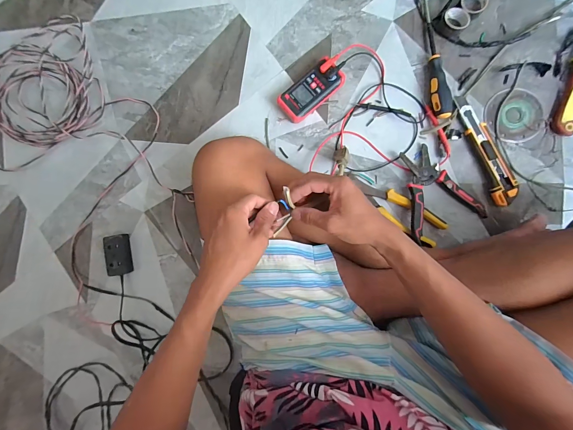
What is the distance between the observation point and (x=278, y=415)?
0.358 meters

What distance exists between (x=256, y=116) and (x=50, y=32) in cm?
50.0

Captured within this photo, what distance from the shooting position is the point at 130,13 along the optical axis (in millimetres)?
568

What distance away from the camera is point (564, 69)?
468 mm

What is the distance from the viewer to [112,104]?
0.562 m

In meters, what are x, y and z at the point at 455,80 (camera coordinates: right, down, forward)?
(0.296, -0.237, 0.488)

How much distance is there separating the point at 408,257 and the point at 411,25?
43.8cm

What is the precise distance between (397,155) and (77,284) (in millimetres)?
674

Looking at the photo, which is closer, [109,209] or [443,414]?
[443,414]

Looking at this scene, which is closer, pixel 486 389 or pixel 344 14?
pixel 486 389

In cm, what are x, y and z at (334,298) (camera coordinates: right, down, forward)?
(6.9, 12.0, 41.6)

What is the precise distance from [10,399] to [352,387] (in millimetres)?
726

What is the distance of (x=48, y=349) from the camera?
1.887 feet

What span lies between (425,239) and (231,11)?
1.856ft

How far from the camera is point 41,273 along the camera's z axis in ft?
1.918

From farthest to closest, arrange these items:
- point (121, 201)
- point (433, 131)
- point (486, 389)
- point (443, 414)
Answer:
point (121, 201)
point (433, 131)
point (443, 414)
point (486, 389)

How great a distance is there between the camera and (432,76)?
485mm

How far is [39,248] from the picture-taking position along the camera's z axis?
584 mm

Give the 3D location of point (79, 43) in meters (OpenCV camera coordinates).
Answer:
(-0.439, -0.365, 0.562)

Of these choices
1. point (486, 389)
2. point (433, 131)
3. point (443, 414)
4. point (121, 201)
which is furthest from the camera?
point (121, 201)

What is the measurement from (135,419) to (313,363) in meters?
0.207

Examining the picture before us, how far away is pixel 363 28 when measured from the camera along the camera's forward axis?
50.9 centimetres
